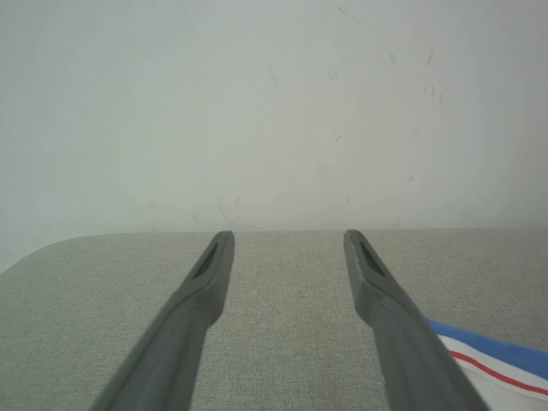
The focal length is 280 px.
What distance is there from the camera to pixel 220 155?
516mm

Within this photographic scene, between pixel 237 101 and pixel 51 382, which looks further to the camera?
pixel 237 101

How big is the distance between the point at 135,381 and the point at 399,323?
0.056 meters

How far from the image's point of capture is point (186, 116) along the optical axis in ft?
1.586

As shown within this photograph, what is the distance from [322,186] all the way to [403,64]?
9.79 inches

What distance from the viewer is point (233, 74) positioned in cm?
44.4

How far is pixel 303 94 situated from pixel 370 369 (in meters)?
0.393

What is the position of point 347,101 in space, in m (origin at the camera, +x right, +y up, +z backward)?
(0.124, 0.174, -0.456)

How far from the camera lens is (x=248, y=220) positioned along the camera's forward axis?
1.912ft

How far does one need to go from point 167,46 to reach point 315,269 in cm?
39.3

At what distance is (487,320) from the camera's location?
0.819ft

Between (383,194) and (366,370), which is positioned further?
(383,194)

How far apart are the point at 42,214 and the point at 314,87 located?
595mm

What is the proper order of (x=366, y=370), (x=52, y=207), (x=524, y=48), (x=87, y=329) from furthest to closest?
(x=52, y=207) > (x=524, y=48) > (x=87, y=329) > (x=366, y=370)

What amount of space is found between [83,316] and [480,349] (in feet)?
1.228

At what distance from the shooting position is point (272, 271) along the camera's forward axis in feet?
1.141

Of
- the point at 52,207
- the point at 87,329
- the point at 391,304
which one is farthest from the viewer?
the point at 52,207

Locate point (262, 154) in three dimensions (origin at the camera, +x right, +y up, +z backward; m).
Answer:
(-0.020, 0.093, -0.511)

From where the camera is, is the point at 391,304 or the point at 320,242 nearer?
the point at 391,304

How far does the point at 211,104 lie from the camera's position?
47.1cm

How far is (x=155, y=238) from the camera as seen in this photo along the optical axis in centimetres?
44.8

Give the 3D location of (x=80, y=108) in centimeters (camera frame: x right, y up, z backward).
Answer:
(-32.2, 16.2, -48.2)

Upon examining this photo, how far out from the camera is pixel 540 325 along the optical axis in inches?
9.33
